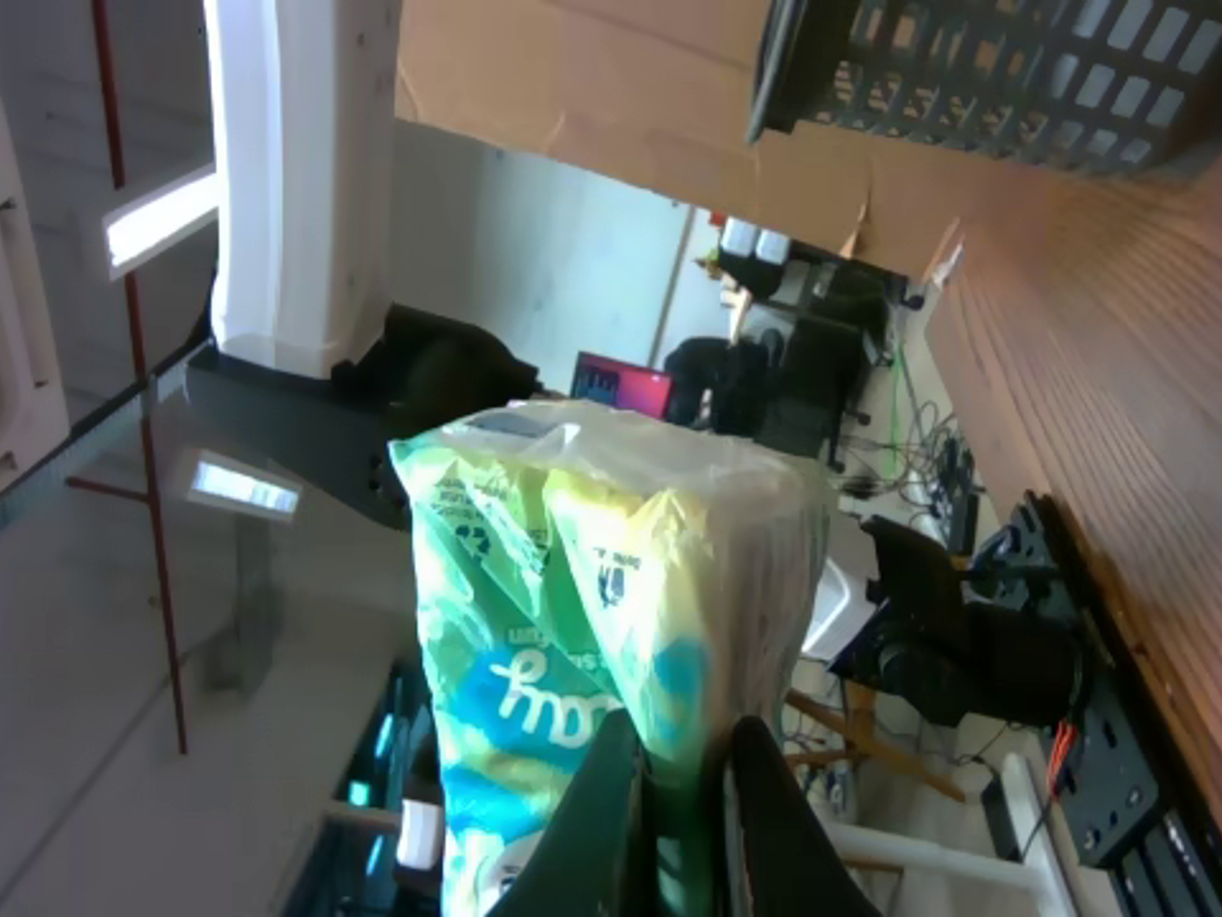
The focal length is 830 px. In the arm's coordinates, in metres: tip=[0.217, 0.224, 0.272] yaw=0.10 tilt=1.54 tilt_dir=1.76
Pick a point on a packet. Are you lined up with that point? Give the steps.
Packet: pixel (591, 599)
Spot straight below the gripper: (711, 758)
Gap right in the picture: about 0.017 m (as if seen from straight overhead; perspective puts the point's pixel left of the landing spot)
Gap up in the picture: about 0.001 m
Picture right, in the arm's axes = (cos(yaw), sin(yaw)) = (cos(0.10), sin(0.10)) = (0.995, 0.100)
Picture up, in the arm's axes = (-sin(yaw), cos(yaw)) = (-0.100, 0.995)
Move = gap right * picture right + gap up * picture up = 0.017 * (0.995, 0.100) + 0.001 * (-0.100, 0.995) = (0.017, 0.003) m
Target = tip + move = (0.217, 0.224) + (0.017, 0.003) = (0.234, 0.227) m
Distance to move = sqrt(0.017^2 + 0.003^2) = 0.017 m
Lined up (within 0.02 m)? 0.017 < 0.02, so yes
